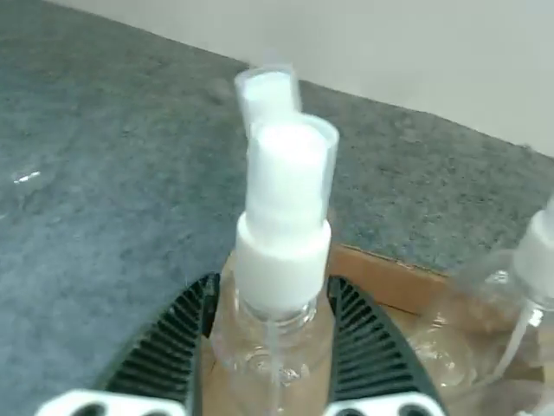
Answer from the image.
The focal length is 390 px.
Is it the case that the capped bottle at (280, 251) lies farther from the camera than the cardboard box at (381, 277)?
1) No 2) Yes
1
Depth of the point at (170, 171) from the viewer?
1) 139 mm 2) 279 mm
2
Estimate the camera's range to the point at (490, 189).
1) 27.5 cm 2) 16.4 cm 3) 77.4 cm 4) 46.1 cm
1
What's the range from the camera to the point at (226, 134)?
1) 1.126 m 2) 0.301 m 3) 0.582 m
2
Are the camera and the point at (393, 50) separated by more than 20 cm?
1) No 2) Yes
2
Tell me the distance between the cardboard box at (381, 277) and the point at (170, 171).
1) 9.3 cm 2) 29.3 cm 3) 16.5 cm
3
